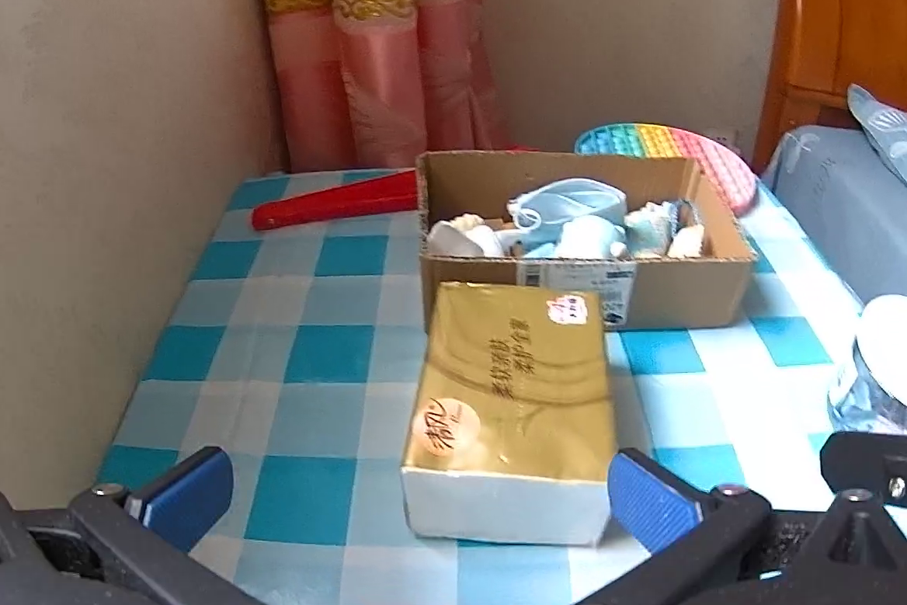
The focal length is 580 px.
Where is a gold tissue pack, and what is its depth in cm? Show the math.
Location: (509, 407)
Edge pixels: (414, 406), (614, 422)
Span in the image = √((614 − 414)² + (422 − 406)²) = 201 px
Physical span ≈ 9.2 cm
Distance = focal length × physical span / span in the image = 580 × 9.2 / 201 = 26.5 cm
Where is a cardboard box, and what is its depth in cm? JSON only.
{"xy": [675, 291], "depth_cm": 35.5}
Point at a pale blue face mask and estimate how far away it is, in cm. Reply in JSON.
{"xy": [563, 205], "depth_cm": 40.1}
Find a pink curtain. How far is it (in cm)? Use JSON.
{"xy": [380, 26], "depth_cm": 53.8}
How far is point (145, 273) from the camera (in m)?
0.389
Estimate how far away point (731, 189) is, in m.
0.513
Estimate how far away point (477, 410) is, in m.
0.261
